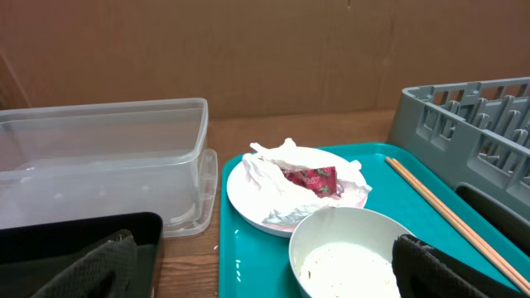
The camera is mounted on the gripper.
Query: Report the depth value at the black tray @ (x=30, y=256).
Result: 27.9 cm.
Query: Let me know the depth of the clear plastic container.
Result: 43.2 cm.
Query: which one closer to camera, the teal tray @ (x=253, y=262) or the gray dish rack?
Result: The teal tray.
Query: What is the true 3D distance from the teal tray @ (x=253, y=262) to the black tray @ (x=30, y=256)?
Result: 23.4 cm.
